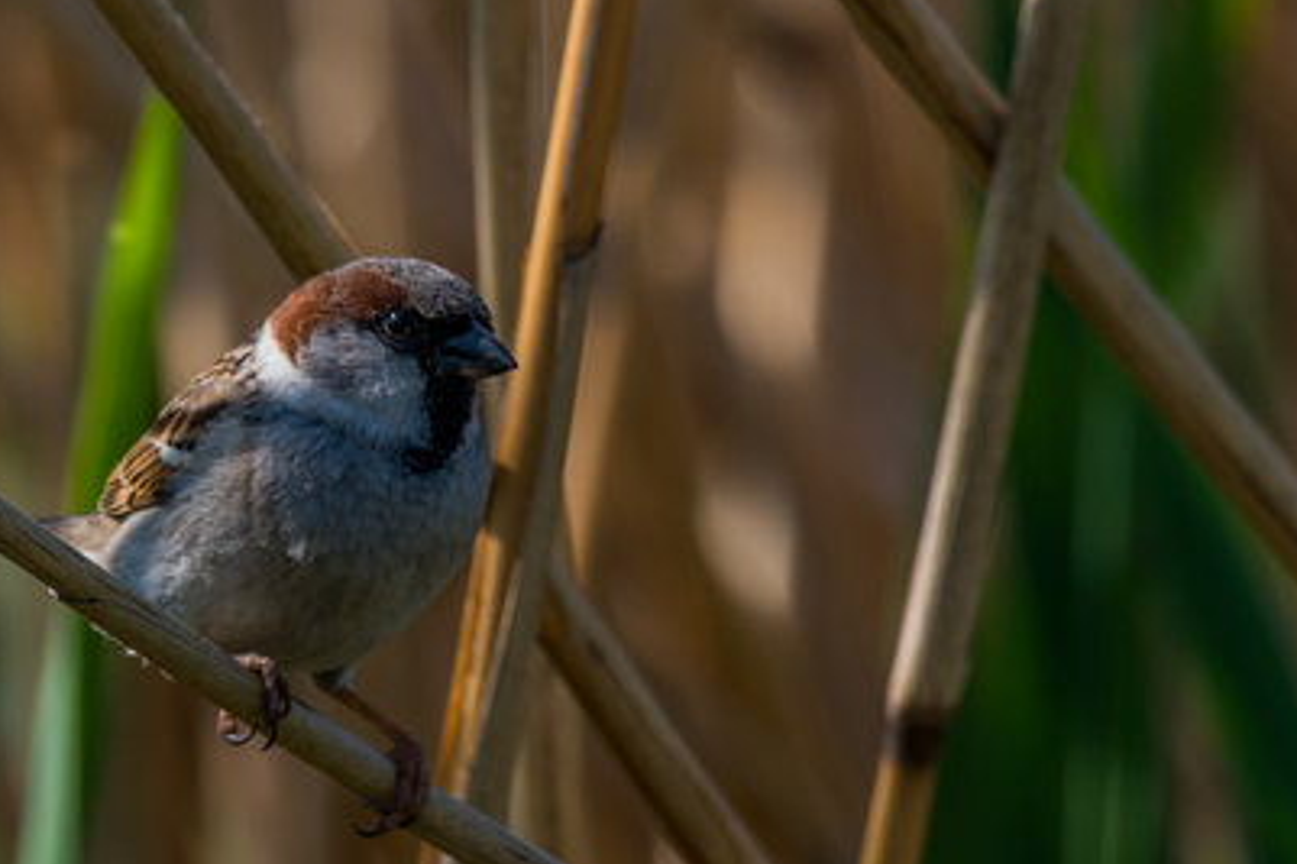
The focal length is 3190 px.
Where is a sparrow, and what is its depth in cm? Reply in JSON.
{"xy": [308, 487], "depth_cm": 52.3}
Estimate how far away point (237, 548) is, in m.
0.52
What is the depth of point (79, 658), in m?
0.50
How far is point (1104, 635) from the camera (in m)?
0.58
